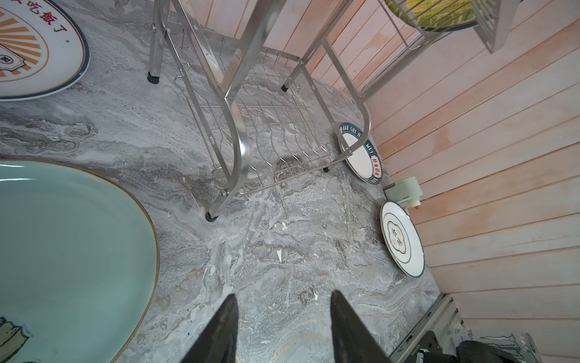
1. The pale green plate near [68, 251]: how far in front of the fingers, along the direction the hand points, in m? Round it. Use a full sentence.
The forward distance from the fingertips along the approach axis to the pale green plate near [68, 251] is 0.09 m.
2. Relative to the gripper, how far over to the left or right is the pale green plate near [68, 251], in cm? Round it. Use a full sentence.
With respect to the gripper tips, the lateral displacement of the pale green plate near [68, 251] is 21 cm left.
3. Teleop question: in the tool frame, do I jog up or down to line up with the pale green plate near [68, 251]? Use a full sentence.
For pointing at the pale green plate near [68, 251], the required vertical shift in the gripper's frame is down.
